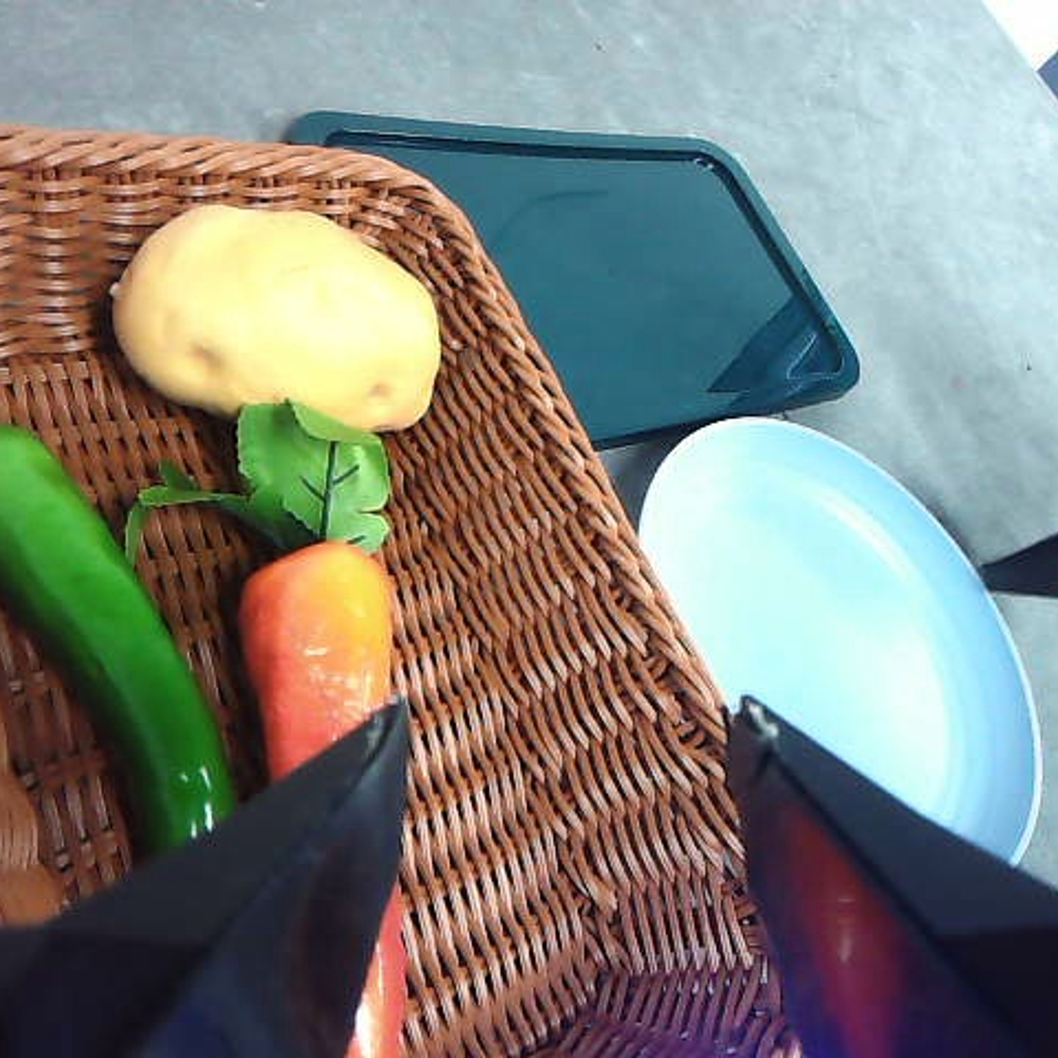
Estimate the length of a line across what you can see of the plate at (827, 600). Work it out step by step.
Real size ≈ 19.0 cm
Opposite edges: (649, 493), (1034, 717)
Size in the image = √((1034 - 649)² + (717 - 493)²) = 445 px
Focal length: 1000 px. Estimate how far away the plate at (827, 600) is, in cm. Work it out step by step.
Distance = focal length · real size / size in the image = 1000 · 19.0 / 445 = 42.7 cm
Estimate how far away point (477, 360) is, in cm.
32.2
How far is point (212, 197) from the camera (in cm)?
29.2
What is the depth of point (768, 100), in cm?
63.3
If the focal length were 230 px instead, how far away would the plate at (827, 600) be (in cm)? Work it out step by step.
Distance = focal length · real size / size in the image = 230 · 19.0 / 445 = 9.8 cm
